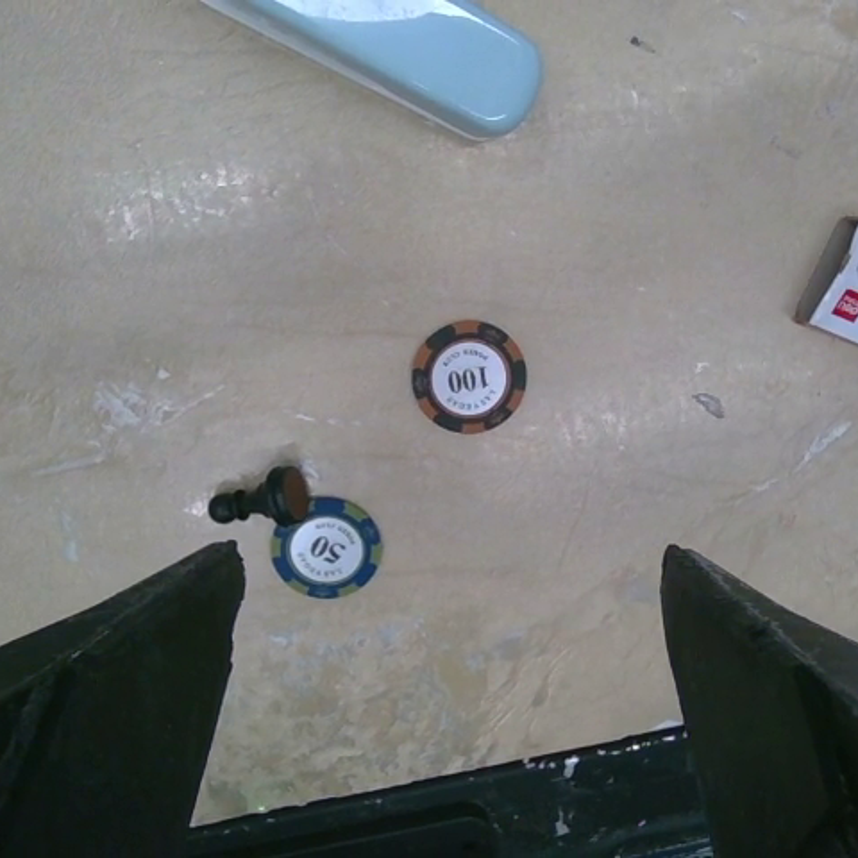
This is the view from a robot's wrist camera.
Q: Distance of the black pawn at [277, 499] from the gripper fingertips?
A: About 12.6 cm
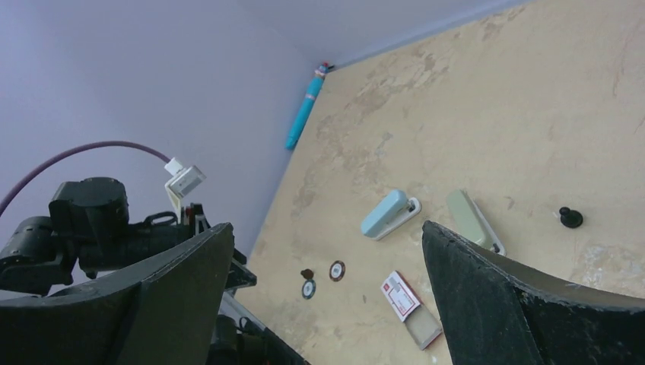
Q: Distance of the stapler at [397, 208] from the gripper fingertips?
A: About 39.2 cm
